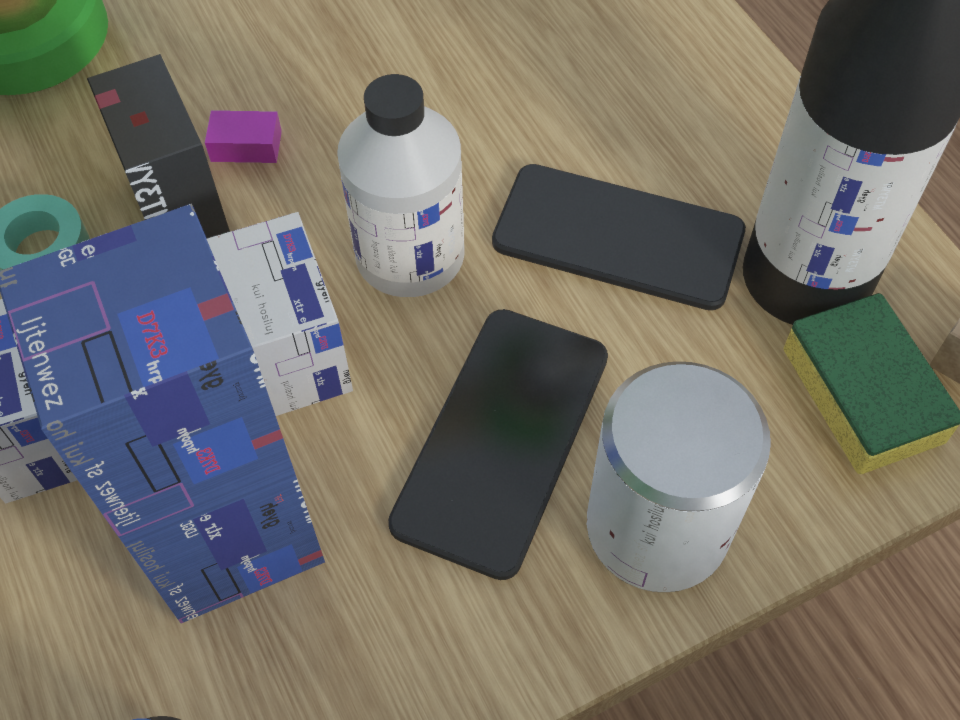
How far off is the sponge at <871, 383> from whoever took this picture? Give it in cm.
62.0
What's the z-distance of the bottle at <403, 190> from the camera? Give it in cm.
60.6
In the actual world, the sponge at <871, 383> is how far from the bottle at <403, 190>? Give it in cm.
26.5
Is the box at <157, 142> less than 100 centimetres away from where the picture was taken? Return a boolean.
True
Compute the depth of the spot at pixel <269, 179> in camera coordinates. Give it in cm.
73.2
